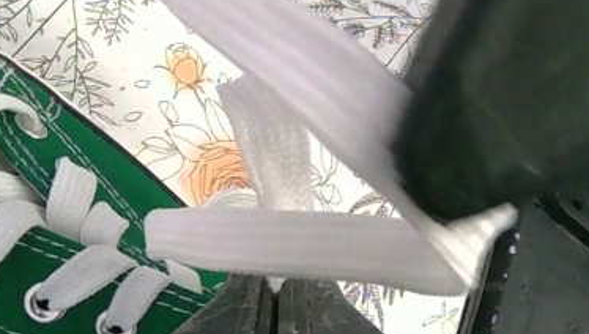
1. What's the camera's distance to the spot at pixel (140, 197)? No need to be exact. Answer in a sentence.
From the look of it, the spot at pixel (140, 197) is 8 inches from the camera.
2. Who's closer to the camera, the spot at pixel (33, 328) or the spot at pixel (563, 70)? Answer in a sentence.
From the camera's viewpoint, the closer of the spot at pixel (33, 328) and the spot at pixel (563, 70) is the spot at pixel (563, 70).
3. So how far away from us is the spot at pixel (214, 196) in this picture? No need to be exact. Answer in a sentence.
The range from the camera to the spot at pixel (214, 196) is 10 inches.
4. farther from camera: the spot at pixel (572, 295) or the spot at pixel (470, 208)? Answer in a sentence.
Of the spot at pixel (572, 295) and the spot at pixel (470, 208), the camera is farther from the spot at pixel (572, 295).
